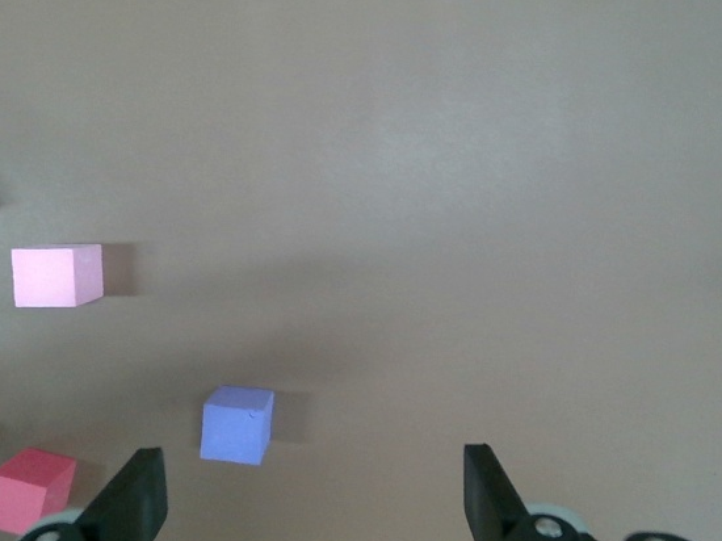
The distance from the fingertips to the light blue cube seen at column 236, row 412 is 374 mm.
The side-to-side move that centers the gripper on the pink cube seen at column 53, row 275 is 279 mm to the left.
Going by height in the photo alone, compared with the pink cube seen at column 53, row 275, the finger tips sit lower.
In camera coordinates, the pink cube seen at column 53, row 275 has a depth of 499 mm.
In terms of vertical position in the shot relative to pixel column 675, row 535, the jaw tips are further up.
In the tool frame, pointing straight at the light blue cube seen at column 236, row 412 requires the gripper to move down.
